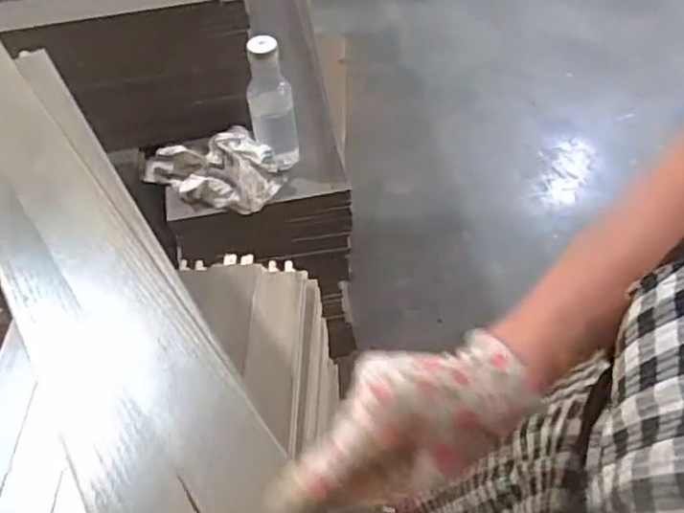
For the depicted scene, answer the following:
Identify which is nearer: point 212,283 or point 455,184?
point 212,283

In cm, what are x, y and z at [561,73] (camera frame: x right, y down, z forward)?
(63.7, -53.2, 195.3)

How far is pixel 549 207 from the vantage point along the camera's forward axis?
165.5 cm

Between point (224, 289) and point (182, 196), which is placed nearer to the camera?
point (224, 289)

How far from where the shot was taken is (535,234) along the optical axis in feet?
5.253

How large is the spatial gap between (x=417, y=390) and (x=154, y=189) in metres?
0.738

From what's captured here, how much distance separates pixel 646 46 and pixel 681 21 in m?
0.156

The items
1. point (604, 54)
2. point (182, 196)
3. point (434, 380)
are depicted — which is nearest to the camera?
point (434, 380)

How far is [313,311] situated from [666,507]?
587mm

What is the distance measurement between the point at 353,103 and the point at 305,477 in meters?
1.620

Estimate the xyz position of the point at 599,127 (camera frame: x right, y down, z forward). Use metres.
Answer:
(0.672, -0.337, 1.761)

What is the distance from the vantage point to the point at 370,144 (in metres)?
1.808

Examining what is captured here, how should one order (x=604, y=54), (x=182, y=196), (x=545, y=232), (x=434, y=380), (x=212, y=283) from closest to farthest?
(x=434, y=380)
(x=212, y=283)
(x=182, y=196)
(x=545, y=232)
(x=604, y=54)

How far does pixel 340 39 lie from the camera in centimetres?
202.6

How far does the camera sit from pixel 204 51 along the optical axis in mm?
949

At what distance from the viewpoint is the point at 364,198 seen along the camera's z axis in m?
1.687

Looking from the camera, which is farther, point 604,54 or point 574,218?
point 604,54

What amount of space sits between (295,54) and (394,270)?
1.772 ft

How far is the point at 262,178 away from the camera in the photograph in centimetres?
96.4

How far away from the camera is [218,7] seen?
2.942ft

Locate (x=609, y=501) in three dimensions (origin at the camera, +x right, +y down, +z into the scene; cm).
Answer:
(11.7, 10.7, 29.4)

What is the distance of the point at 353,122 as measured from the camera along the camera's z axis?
1850 millimetres

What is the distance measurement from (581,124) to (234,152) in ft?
3.756
